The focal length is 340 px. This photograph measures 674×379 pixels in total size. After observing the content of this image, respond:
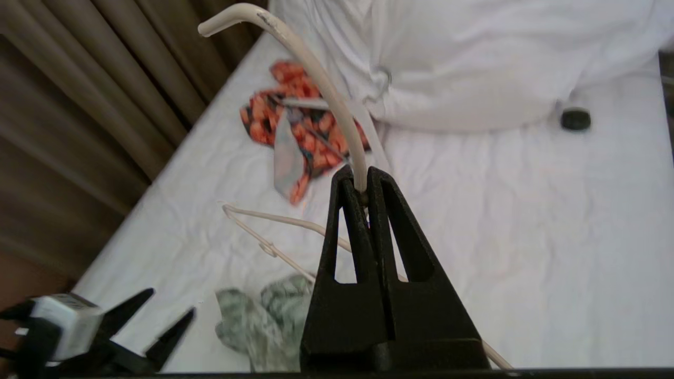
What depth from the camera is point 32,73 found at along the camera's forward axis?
1.27 m

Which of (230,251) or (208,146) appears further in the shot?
(208,146)

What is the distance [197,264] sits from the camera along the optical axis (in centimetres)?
76.6

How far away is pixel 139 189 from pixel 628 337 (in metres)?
1.94

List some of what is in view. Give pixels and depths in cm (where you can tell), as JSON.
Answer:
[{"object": "shirt", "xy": [263, 321], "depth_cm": 62.9}, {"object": "thin cream hanger", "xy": [326, 89]}]

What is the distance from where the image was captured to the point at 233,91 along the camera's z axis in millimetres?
1099

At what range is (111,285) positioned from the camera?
2.538 ft

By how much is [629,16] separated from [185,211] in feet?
3.46

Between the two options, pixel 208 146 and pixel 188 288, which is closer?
pixel 188 288

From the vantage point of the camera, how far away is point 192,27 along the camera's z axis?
1595 mm

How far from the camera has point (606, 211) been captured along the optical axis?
65.9 centimetres

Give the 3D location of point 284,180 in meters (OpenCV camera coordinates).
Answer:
(-0.134, -0.023, 0.840)

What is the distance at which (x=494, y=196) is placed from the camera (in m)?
0.72

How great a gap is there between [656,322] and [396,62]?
68.1 centimetres

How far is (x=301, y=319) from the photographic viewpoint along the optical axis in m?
0.59

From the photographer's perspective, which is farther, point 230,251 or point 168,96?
point 168,96

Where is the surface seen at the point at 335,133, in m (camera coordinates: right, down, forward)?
(-0.008, -0.147, 0.876)

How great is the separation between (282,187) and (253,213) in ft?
0.31
